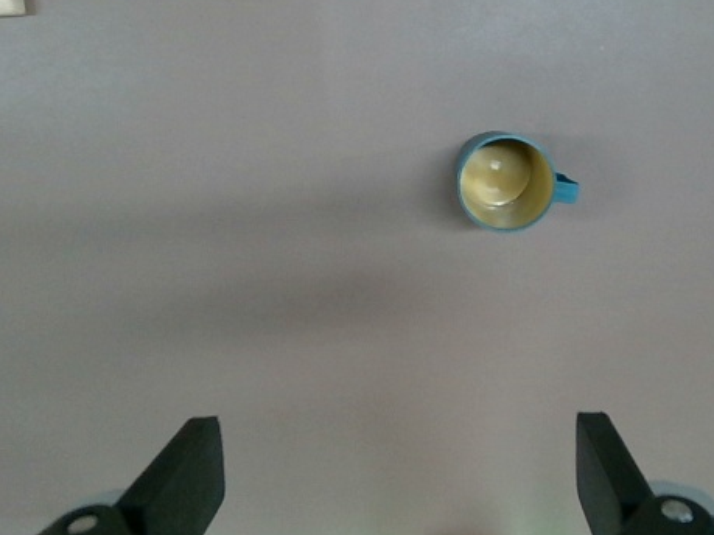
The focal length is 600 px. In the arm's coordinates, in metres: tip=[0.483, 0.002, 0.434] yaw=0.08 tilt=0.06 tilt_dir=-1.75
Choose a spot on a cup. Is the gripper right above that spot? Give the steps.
Cup: at (509, 184)
Spot straight below the gripper: (430, 190)
Offset right in the image ≈ 0.076 m
Offset up in the image ≈ 0.006 m
Image right, in the arm's axes = (cos(yaw), sin(yaw)) = (cos(0.08), sin(0.08)) = (0.997, 0.080)
Image up, in the arm's axes = (-sin(yaw), cos(yaw)) = (-0.080, 0.997)
Move = offset right × image right + offset up × image up = 0.076 × (0.997, 0.080) + 0.006 × (-0.080, 0.997) = (0.075, 0.012) m
Target = tip + move = (0.483, 0.002) + (0.075, 0.012) = (0.558, 0.014) m
Distance to move = √(0.075² + 0.012²) = 0.076 m
Lined up (within 0.02 m)? 0.076 ≥ 0.02, so no
